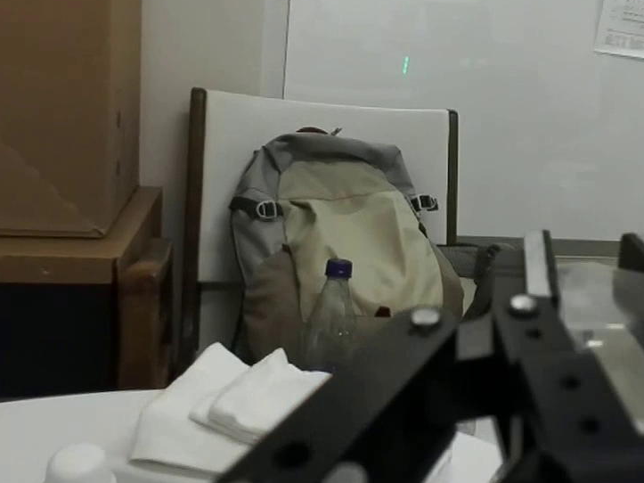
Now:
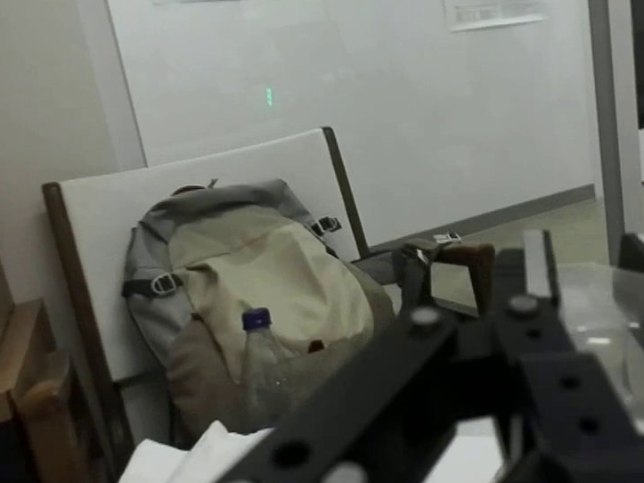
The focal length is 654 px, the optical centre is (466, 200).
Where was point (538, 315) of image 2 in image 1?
on the gripper
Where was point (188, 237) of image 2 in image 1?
[300, 174]
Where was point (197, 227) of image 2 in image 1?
[310, 168]
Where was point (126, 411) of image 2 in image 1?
[201, 311]
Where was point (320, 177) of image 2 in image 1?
[432, 156]
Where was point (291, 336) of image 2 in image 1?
[364, 295]
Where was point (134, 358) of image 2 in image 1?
[222, 267]
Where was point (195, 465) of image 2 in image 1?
[253, 382]
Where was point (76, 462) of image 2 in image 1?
[148, 342]
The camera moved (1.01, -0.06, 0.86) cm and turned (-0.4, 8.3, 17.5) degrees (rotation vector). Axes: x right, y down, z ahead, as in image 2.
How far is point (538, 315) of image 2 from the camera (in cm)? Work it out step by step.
Match in image 1: it moves with the camera, so can't triangulate
Depth by eye ≈ 12.4 cm
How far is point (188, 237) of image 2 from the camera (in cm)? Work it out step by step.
Match in image 1: (300, 174)
Lens distortion: small
With the camera's turn undone = (300, 174) rotated by (0.4, -8.3, -17.5) degrees = (195, 237)
Disparity in x = 195 − 188 = 7 px, too small to triangulate
Depth by eye ≈ 124.0 cm
